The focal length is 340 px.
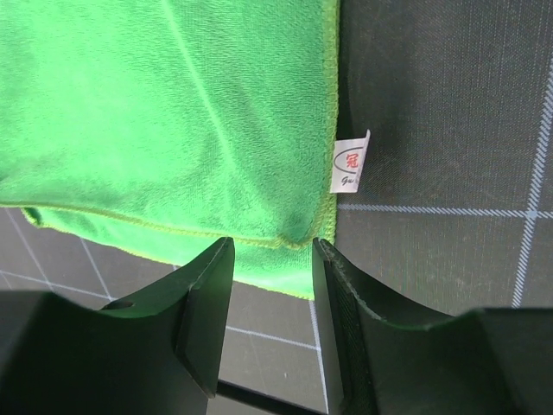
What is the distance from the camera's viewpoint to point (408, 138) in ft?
0.469

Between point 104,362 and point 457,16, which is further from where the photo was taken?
point 457,16

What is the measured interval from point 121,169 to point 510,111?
0.679ft

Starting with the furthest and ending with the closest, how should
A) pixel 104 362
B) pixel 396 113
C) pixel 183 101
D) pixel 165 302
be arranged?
pixel 183 101 → pixel 396 113 → pixel 165 302 → pixel 104 362

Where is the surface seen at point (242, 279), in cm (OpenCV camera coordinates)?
(-2.3, 4.8, 22.3)

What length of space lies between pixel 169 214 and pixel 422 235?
14.3 centimetres

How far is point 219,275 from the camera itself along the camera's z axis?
11.2cm

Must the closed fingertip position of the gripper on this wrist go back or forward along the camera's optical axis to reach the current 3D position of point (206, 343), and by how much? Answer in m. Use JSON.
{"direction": "back", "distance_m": 0.053}

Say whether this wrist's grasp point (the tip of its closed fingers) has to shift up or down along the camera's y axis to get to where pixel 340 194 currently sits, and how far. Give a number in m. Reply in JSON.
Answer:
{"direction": "up", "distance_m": 0.024}

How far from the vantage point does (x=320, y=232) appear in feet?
0.572

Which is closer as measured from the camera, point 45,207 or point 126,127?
point 126,127

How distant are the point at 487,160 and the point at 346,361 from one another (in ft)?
0.333

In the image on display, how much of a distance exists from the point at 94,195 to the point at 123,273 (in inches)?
3.58

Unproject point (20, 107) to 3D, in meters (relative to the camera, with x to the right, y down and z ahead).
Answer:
(-0.177, -0.069, 0.231)

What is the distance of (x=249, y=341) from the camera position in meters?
0.258

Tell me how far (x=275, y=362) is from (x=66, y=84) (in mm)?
236

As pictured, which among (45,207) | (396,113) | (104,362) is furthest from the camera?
(45,207)

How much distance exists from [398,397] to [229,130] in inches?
5.59

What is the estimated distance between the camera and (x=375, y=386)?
6.3 cm

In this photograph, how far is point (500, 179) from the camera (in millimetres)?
134

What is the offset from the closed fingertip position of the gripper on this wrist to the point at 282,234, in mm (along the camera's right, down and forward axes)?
(6, -3, 34)

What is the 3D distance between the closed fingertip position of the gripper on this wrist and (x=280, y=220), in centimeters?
3.4

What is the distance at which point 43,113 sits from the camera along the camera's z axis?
0.225m

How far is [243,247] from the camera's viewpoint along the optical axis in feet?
0.663

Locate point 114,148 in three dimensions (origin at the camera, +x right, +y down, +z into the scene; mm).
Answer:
(-102, -37, 210)

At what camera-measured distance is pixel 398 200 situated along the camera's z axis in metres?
0.157

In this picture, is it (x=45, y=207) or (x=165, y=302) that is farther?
(x=45, y=207)
